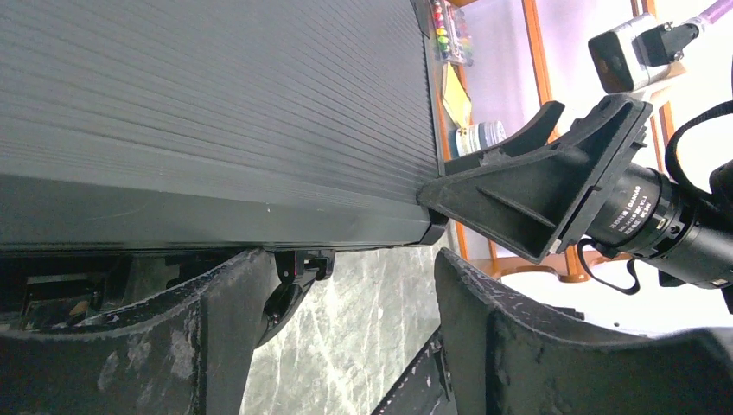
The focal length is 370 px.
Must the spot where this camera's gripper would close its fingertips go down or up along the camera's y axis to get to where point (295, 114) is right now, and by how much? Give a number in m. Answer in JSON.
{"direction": "up", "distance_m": 0.054}

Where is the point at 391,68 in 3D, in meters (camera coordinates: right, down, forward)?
(0.016, -0.087, 0.230)

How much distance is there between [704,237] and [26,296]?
0.324m

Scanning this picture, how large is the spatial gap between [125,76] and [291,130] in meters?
0.060

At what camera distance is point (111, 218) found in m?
0.088

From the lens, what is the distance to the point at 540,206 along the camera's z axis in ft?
0.704

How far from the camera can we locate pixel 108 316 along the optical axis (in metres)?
0.080

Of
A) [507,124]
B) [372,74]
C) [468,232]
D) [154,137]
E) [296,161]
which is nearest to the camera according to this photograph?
[154,137]

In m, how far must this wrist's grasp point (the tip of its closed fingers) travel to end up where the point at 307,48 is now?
0.088

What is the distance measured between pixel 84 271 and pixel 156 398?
0.078 metres

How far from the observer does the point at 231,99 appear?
119 millimetres

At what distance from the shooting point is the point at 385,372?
14.09 inches

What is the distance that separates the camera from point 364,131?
19.0 cm

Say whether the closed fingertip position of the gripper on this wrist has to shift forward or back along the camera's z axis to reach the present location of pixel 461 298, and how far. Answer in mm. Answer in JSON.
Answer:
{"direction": "back", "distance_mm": 45}

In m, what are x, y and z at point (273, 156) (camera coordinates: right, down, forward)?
(-0.032, -0.019, 0.131)

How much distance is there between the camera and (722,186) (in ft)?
0.699

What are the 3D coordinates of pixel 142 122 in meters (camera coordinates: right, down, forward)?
(-0.056, -0.022, 0.093)

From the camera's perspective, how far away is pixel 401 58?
24.6 cm

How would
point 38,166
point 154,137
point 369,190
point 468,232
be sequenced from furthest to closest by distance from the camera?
point 468,232 → point 369,190 → point 154,137 → point 38,166

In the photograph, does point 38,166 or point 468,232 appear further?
point 468,232

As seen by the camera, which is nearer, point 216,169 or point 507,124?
point 216,169

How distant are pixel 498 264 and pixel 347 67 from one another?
0.523 metres

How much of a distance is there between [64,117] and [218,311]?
0.183 ft

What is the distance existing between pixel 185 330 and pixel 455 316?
0.240ft

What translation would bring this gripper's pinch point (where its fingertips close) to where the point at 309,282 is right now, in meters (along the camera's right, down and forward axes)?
(-0.028, 0.026, 0.076)

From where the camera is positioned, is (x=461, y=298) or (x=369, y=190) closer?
(x=461, y=298)

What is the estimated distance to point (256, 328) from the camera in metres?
0.130
